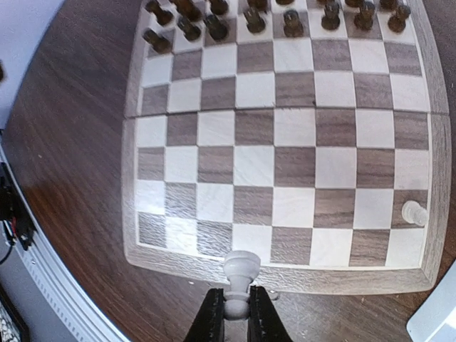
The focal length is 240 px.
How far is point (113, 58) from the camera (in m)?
0.258
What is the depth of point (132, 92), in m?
0.214
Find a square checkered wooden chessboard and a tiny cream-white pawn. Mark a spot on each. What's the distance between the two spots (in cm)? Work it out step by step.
Square checkered wooden chessboard: pixel (298, 187), depth: about 17.0 cm
Tiny cream-white pawn: pixel (415, 214), depth: about 12.6 cm
Offset in the image plane: about 7.5 cm
Depth offset = 17.0 - 12.6 = 4.4 cm
Distance = sqrt(offset in the image plane^2 + depth offset^2) = sqrt(7.5^2 + 4.4^2) = 8.7 cm
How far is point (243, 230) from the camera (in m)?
0.183
